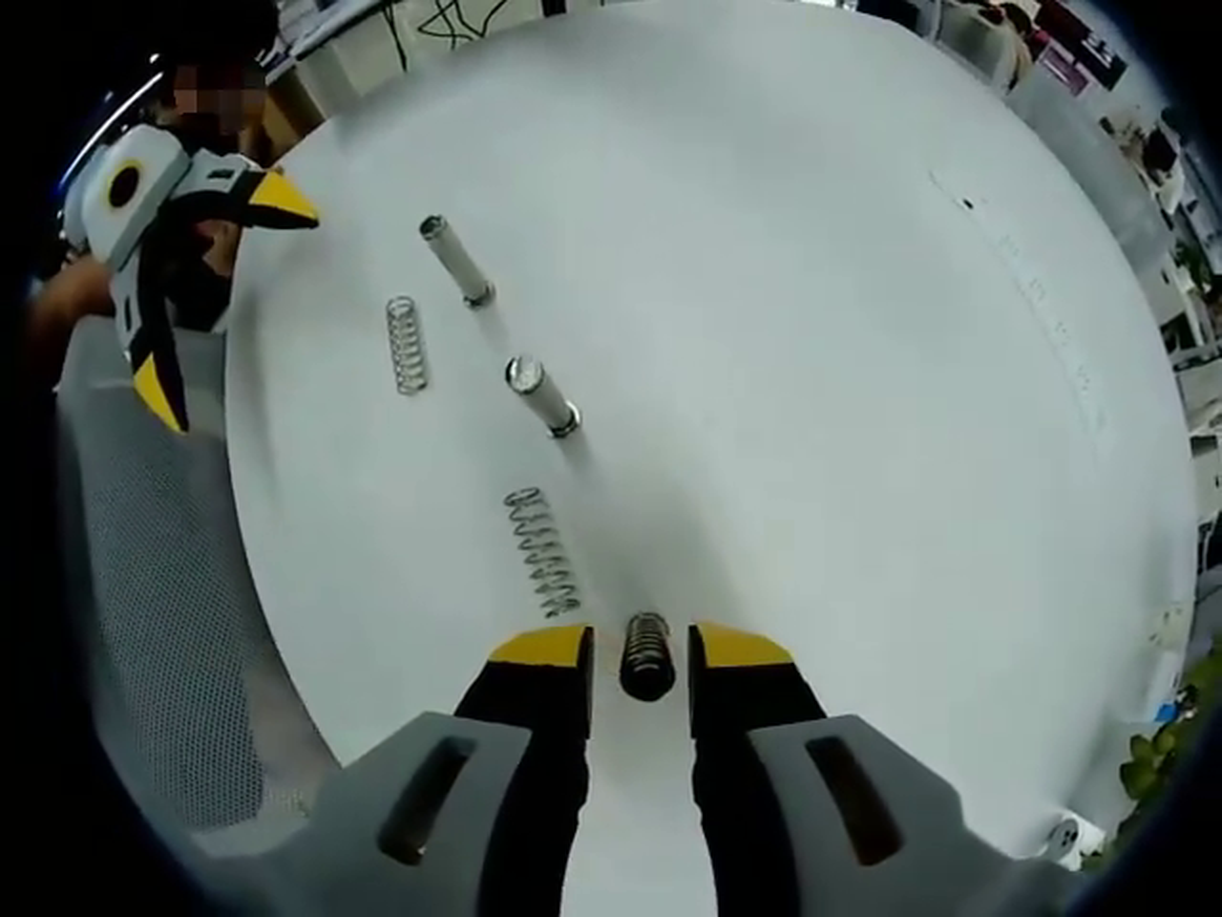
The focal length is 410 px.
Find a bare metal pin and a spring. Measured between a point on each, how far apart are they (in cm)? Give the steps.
Bare metal pin: pixel (440, 234), depth: about 12.8 cm
Spring: pixel (537, 533), depth: about 15.9 cm
Gap in the image plane: about 12.2 cm
Depth gap = 15.9 - 12.8 = 3.1 cm
Total distance = sqrt(gap in the image plane^2 + depth gap^2) = sqrt(12.2^2 + 3.1^2) = 12.6 cm
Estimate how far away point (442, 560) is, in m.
0.158
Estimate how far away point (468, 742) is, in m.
0.052
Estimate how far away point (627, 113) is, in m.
0.210
